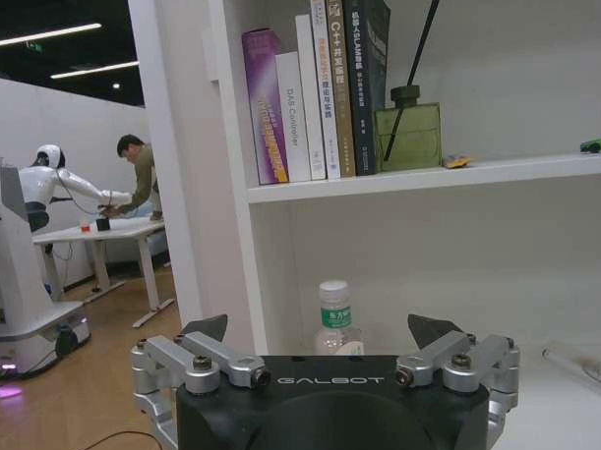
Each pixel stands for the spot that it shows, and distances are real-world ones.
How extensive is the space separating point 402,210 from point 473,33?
306mm

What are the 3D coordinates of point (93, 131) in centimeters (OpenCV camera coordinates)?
(-244.0, -111.0, 455.1)

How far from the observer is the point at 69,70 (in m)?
5.329

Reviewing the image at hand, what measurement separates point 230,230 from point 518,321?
563mm

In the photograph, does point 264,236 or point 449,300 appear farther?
point 449,300

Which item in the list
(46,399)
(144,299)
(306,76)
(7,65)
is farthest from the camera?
(7,65)

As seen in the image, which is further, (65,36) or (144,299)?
(65,36)

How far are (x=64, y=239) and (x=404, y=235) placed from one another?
3112mm

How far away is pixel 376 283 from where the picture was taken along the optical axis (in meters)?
0.725

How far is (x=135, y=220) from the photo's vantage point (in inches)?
142.10

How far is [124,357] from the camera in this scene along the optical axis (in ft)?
7.913

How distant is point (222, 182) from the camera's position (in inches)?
29.60

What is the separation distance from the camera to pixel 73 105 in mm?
4326

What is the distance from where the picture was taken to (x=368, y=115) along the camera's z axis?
0.500 meters

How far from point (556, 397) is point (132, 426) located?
1.777m

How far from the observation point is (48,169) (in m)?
2.613

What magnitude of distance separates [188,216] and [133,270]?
4.157 meters

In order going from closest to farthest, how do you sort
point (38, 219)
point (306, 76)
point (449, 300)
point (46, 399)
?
point (306, 76) < point (449, 300) < point (46, 399) < point (38, 219)

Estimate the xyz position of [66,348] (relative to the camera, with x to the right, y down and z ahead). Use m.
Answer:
(-1.533, 0.809, 2.487)

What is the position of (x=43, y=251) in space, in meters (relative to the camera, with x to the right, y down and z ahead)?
(-2.132, 0.217, 3.171)

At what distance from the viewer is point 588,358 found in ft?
2.027

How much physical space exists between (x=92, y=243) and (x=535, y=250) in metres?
3.872

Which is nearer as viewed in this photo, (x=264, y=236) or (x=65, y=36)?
(x=264, y=236)
